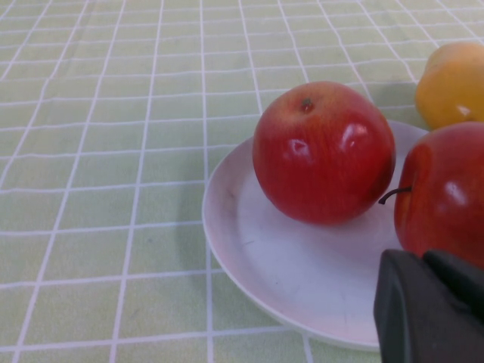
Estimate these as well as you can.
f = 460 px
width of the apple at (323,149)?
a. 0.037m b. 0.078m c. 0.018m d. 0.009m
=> b
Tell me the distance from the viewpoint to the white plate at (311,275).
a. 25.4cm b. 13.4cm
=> a
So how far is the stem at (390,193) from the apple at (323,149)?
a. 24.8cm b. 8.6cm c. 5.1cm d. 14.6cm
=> c
